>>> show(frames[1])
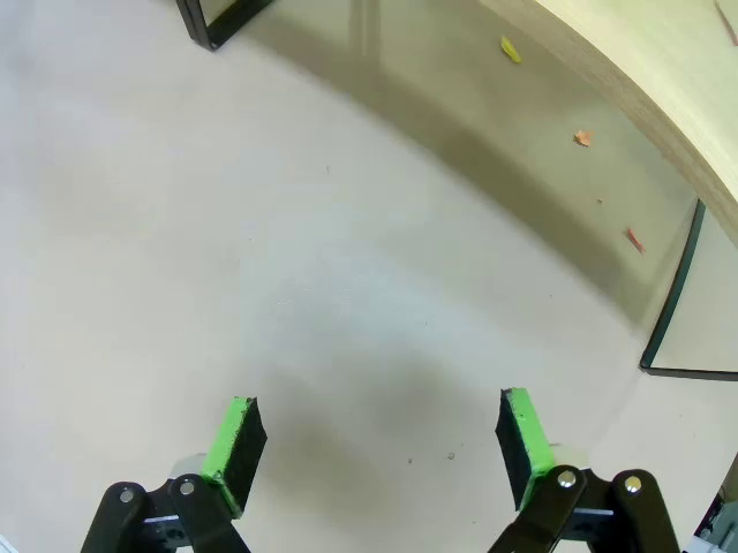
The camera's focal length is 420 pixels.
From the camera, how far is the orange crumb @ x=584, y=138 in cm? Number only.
28
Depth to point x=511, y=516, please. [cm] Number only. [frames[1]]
24
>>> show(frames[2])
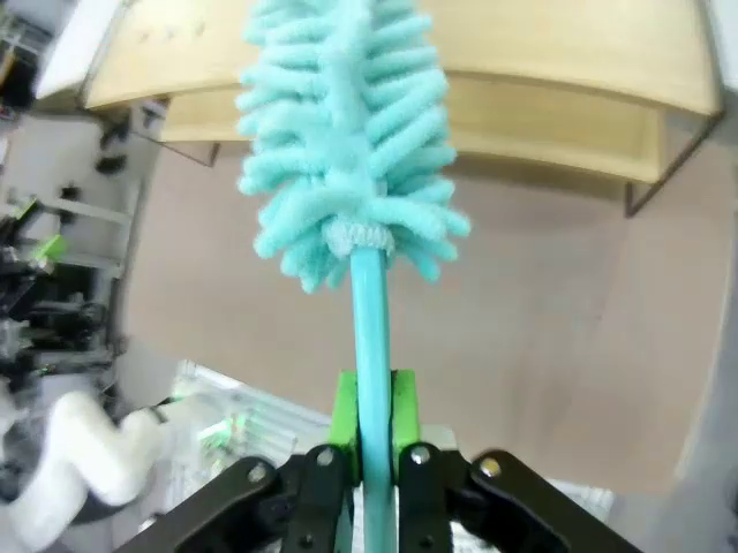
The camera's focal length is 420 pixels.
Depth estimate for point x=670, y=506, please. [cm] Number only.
108
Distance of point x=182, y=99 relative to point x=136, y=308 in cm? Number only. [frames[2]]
50
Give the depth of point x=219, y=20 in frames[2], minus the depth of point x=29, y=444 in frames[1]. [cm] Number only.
21
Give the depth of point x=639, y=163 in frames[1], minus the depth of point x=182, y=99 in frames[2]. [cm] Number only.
-39
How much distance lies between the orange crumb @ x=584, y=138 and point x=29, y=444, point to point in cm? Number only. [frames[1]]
47
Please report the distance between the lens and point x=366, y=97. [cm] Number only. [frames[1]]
26
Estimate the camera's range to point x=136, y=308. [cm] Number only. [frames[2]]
88
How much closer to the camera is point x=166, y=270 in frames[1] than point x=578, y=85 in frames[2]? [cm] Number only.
4
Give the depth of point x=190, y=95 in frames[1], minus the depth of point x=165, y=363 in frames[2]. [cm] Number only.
-173
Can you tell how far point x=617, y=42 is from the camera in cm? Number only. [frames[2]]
26
